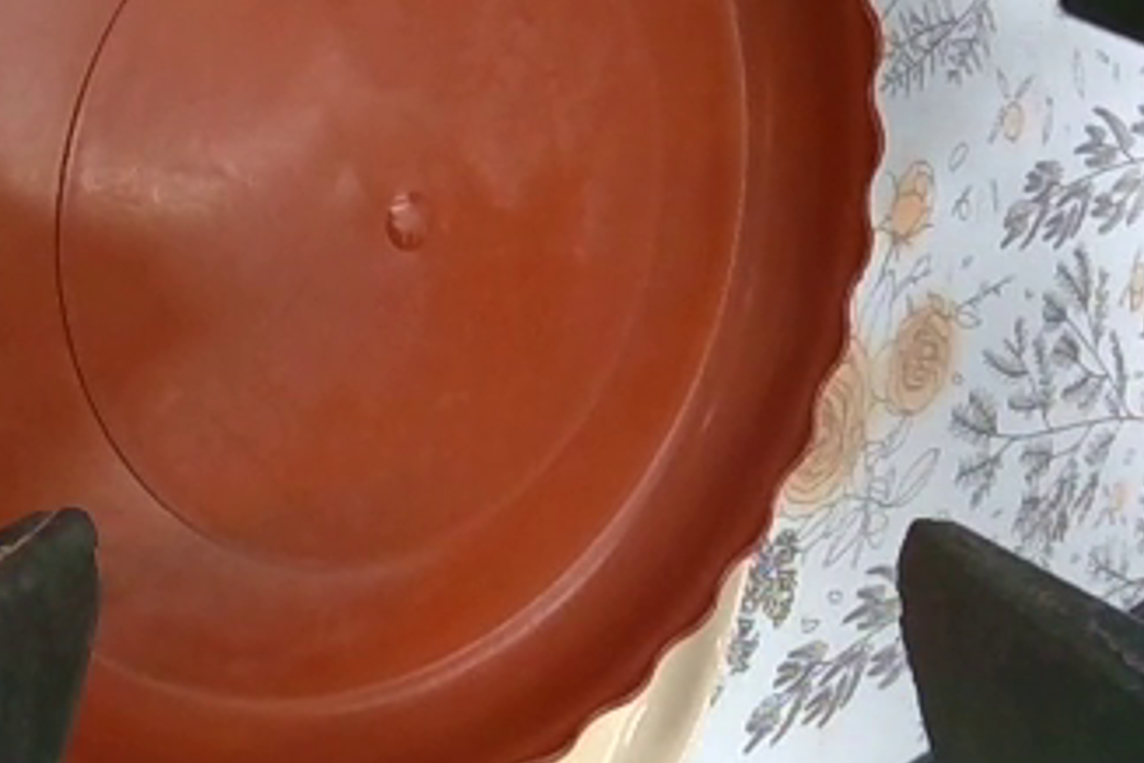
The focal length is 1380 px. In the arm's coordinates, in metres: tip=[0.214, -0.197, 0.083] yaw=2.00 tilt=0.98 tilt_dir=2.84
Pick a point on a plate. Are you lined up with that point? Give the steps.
Plate: at (344, 152)
Going straight down, the gripper lands at: (230, 459)
Error right in the image ≈ 0.018 m
Error up in the image ≈ 0.041 m
Image right, in the arm's axes = (cos(yaw), sin(yaw)) = (cos(2.00), sin(2.00)) = (-0.416, 0.909)
Image up, in the arm's axes = (-sin(yaw), cos(yaw)) = (-0.909, -0.416)
Move = error right * image right + error up * image up = 0.018 * (-0.416, 0.909) + 0.041 * (-0.909, -0.416) = (-0.045, -0.001) m
New position = tip + move = (0.214, -0.197) + (-0.045, -0.001) = (0.169, -0.198) m
Length of the move = sqrt((-0.045)^2 + (-0.001)^2) = 0.045 m
Lined up (within 0.02 m)? 0.045 >= 0.02, so no
